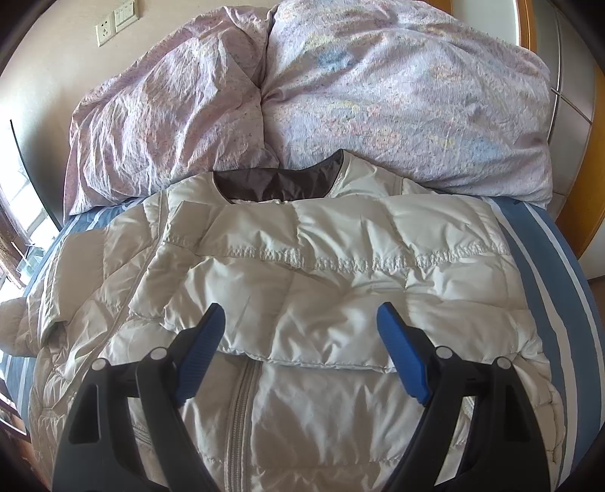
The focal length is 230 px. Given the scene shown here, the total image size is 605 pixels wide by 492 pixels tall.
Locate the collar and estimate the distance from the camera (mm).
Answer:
[276,186], 298 mm

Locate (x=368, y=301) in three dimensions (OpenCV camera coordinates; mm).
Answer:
(51, 42, 170)

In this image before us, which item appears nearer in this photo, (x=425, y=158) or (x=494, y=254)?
(x=494, y=254)

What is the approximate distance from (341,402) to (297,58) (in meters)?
0.394

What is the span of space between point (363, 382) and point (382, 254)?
0.361 ft

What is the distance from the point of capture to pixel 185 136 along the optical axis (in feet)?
0.957

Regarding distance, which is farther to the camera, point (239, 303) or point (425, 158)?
point (425, 158)

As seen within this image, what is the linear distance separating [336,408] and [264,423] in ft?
0.146

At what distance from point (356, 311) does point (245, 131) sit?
28.8cm

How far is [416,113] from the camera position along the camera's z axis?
24.3cm

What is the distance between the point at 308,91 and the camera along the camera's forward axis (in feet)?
0.976

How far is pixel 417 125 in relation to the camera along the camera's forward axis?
254 millimetres

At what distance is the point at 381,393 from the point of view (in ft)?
0.381

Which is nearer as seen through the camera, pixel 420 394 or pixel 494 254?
pixel 420 394

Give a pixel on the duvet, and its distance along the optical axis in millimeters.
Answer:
(340, 95), 285 millimeters

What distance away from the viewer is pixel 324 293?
0.584ft

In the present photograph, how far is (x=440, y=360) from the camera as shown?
66 millimetres

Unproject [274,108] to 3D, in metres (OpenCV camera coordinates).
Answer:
(-0.043, -0.217, 0.317)

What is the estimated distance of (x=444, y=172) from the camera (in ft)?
0.918
